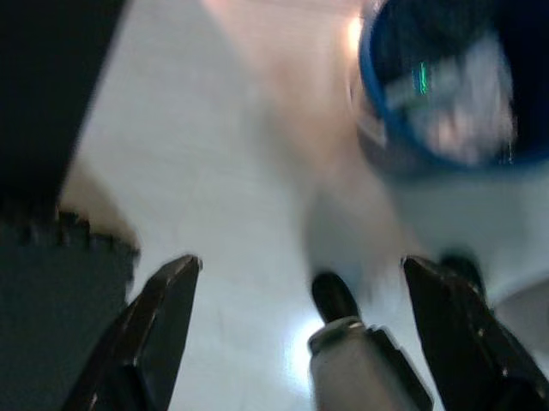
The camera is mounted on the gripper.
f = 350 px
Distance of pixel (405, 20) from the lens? about 17.0 inches
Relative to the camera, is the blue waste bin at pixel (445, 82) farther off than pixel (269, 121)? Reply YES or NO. NO
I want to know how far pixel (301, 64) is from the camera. about 27.3 inches
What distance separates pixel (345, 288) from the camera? about 24.5 inches
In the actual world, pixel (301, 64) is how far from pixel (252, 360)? about 22.6 inches
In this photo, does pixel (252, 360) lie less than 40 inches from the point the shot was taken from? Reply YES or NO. YES
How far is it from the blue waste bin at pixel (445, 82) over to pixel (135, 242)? about 23.7 inches
